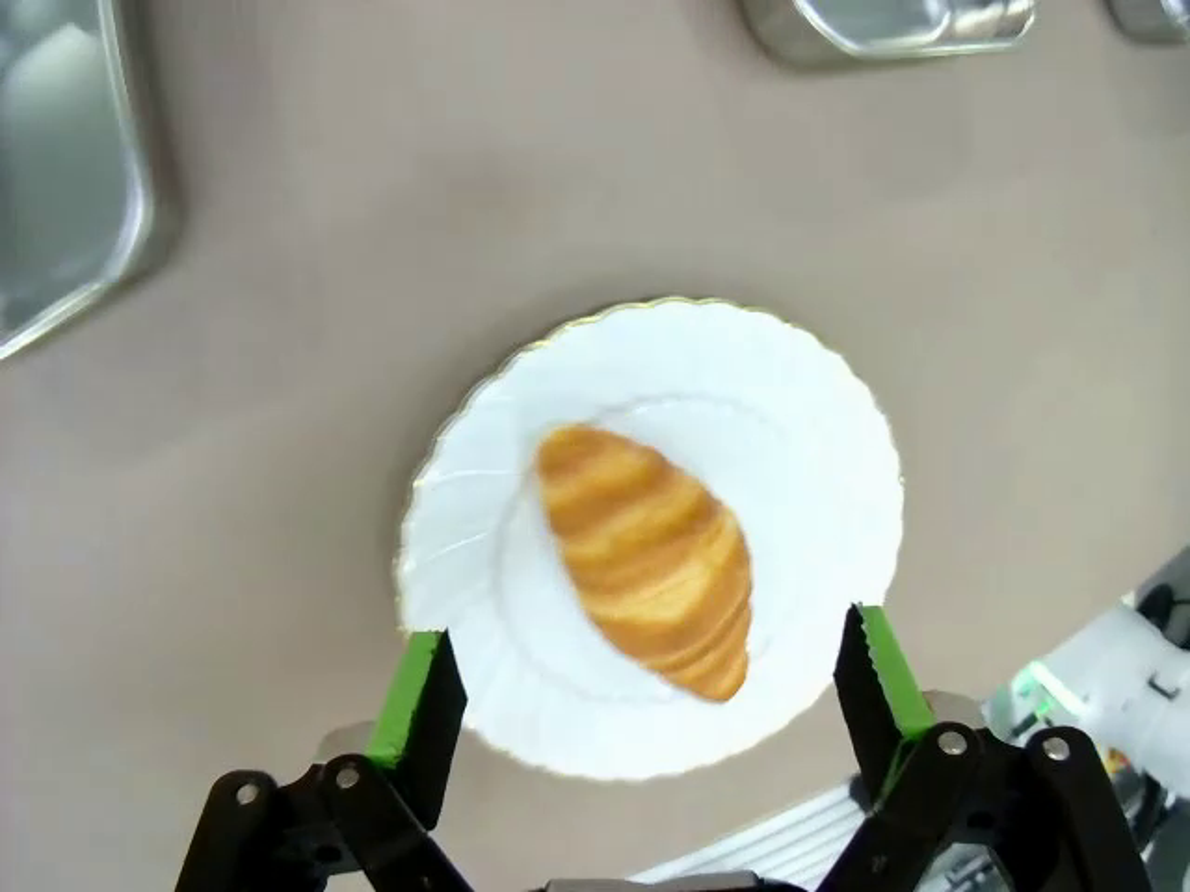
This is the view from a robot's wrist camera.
how far away is the bread from the camera in this shot
In m, please.
Answer: ~0.238 m
How about the bread, does it exceed 0.2 m across? True or false?
Answer: false
